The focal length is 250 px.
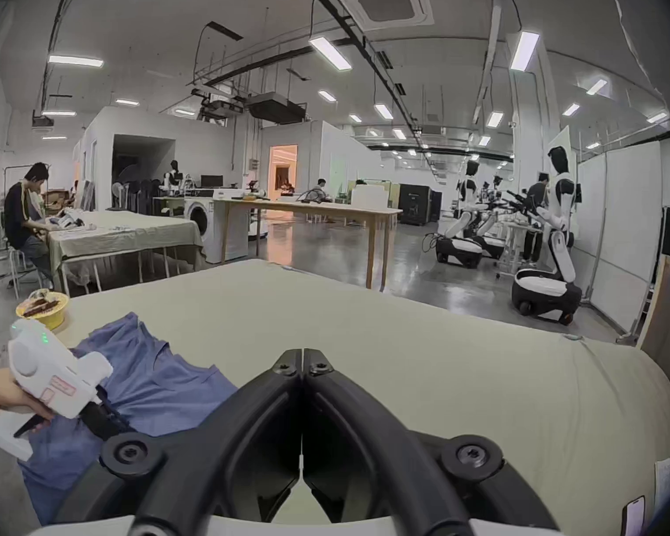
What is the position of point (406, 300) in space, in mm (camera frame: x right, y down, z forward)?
(285, 131, 966)

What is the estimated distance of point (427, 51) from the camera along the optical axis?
185.09 inches

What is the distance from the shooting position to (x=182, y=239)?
171.2cm

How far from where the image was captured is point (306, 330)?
680 mm

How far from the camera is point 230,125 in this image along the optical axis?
6739 mm

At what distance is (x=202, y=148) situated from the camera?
615.5 cm

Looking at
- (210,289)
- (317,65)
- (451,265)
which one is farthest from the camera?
(317,65)

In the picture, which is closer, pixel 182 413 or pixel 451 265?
pixel 182 413

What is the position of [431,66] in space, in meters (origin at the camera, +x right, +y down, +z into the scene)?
(3.061, -5.723, 5.368)

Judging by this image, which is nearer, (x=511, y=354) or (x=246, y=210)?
(x=511, y=354)

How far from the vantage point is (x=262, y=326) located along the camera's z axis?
67.2 centimetres

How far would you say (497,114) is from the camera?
4.765m

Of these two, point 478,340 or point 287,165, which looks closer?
point 478,340

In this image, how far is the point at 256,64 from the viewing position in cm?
395.7

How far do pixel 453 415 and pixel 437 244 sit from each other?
11.019 feet

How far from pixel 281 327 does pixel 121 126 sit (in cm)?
714.7

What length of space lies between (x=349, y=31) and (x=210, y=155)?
18.155 ft

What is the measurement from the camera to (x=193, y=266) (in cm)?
194.6

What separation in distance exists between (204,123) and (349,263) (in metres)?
6.517

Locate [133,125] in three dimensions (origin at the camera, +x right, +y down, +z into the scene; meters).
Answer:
(-5.120, -3.612, 4.203)

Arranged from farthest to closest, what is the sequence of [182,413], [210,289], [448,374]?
[210,289] → [448,374] → [182,413]

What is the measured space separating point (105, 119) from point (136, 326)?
7003 mm

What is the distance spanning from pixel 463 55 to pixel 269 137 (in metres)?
6.508
